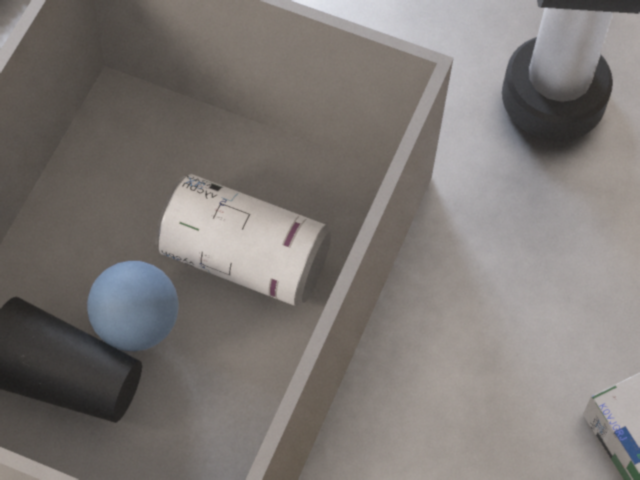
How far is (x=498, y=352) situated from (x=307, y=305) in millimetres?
152

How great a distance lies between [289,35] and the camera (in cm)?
117.0

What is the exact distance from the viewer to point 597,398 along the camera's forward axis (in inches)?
45.29

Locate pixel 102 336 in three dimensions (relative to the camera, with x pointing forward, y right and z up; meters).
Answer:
(1.143, -0.159, -0.070)

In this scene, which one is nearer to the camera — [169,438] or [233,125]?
[169,438]

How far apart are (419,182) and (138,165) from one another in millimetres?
234

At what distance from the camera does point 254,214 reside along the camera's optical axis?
1.18 m

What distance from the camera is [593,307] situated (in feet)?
4.02

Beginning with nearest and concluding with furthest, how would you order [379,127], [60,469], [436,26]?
[60,469] < [379,127] < [436,26]

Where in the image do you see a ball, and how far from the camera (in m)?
(132, 306), 1.124 m

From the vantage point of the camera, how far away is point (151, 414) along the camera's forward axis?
1170 millimetres

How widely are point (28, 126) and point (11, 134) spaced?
0.03 m

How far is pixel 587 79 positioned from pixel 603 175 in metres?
0.08

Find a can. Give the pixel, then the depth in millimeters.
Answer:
[242,239], 1171 millimeters

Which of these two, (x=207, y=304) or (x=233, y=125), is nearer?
(x=207, y=304)

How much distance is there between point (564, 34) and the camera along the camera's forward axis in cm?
120.0

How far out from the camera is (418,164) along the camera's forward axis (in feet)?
3.80

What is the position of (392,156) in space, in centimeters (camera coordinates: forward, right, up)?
(125.6, 5.8, 6.7)

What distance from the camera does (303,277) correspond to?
116.6 cm
